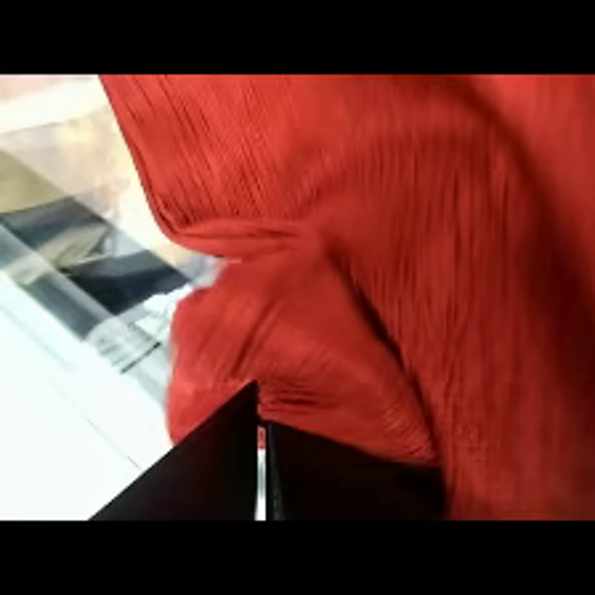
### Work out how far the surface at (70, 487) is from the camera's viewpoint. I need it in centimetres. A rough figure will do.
Close to 30 centimetres.

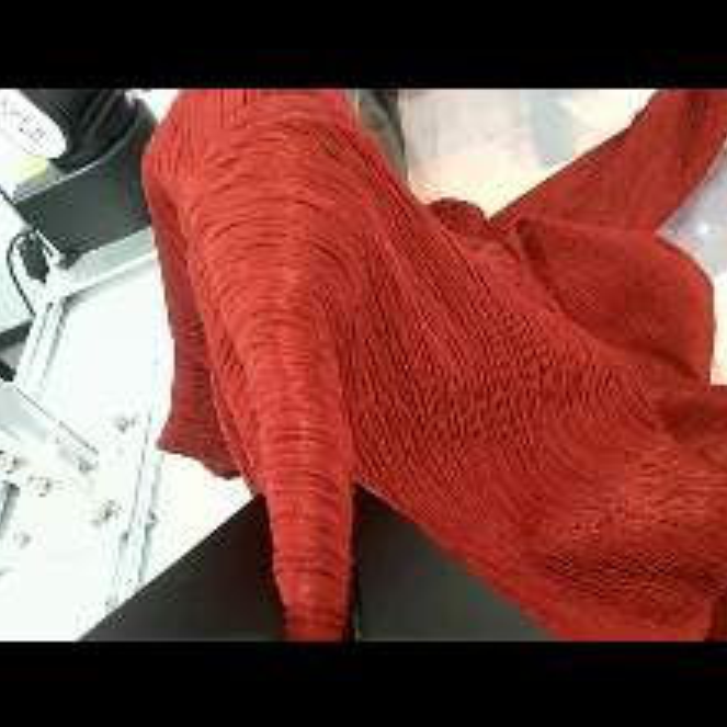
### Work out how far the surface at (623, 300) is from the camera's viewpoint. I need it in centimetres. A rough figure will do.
Close to 41 centimetres.

